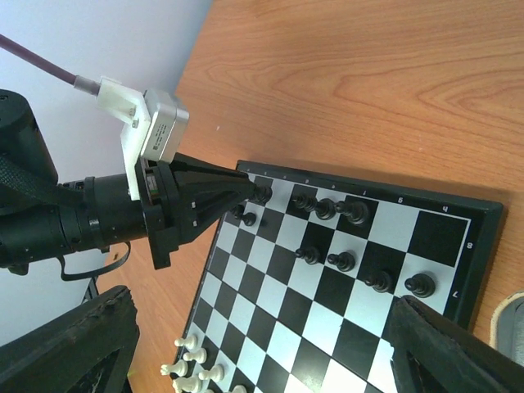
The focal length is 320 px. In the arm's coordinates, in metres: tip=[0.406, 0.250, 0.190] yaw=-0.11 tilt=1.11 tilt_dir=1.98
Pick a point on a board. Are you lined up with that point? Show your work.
Board: pixel (290, 325)
Spot straight below the gripper: (457, 317)
Gap right in the image ~ -0.131 m
Gap up in the image ~ -0.002 m
Image right, in the arm's axes = (cos(yaw), sin(yaw)) = (cos(-0.11), sin(-0.11)) = (0.994, -0.110)
Image up, in the arm's axes = (-sin(yaw), cos(yaw)) = (0.110, 0.994)
Move = gap right * image right + gap up * image up = -0.131 * (0.994, -0.110) + (-0.002) * (0.110, 0.994) = (-0.130, 0.012) m
Goal = tip + move = (0.406, 0.250) + (-0.130, 0.012) = (0.276, 0.262) m
Distance to move = sqrt((-0.130)**2 + 0.012**2) = 0.131 m
Lined up (within 0.02 m)? 0.131 >= 0.02, so no
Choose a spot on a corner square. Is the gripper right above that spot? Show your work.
Corner square: pixel (437, 237)
Spot straight below the gripper: (457, 317)
Gap right in the image ~ 0.004 m
Gap up in the image ~ 0.051 m
Image right, in the arm's axes = (cos(yaw), sin(yaw)) = (cos(-0.11), sin(-0.11)) = (0.994, -0.110)
Image up, in the arm's axes = (-sin(yaw), cos(yaw)) = (0.110, 0.994)
Move = gap right * image right + gap up * image up = 0.004 * (0.994, -0.110) + 0.051 * (0.110, 0.994) = (0.010, 0.050) m
Goal = tip + move = (0.406, 0.250) + (0.010, 0.050) = (0.416, 0.300) m
Distance to move = sqrt(0.010**2 + 0.050**2) = 0.051 m
Lined up (within 0.02 m)? 0.051 >= 0.02, so no
